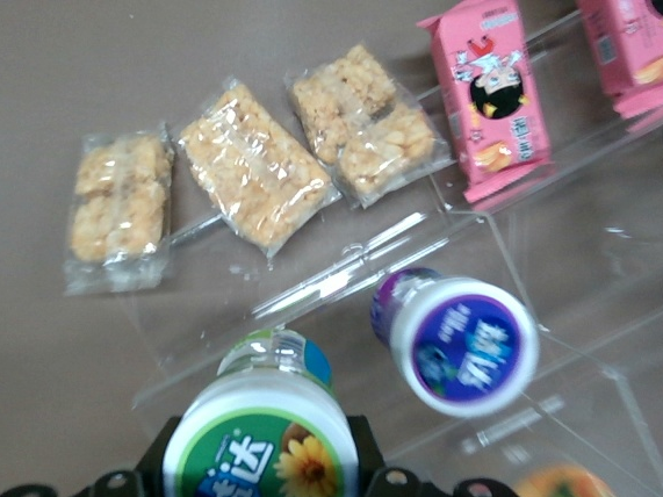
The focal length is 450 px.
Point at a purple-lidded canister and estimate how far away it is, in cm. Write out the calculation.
Position in the image: (463, 350)
Edges: (401, 373), (519, 302)
Span in the image = sqrt((519 - 401)^2 + (373 - 302)^2) = 138 px
Real span: about 5.4 cm
Distance = focal length * real span / span in the image = 450 * 5.4 / 138 = 17.6 cm
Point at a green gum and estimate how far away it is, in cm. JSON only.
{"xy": [261, 476], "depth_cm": 11.9}
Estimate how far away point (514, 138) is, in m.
0.270
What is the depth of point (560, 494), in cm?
18.5
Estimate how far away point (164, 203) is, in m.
0.312
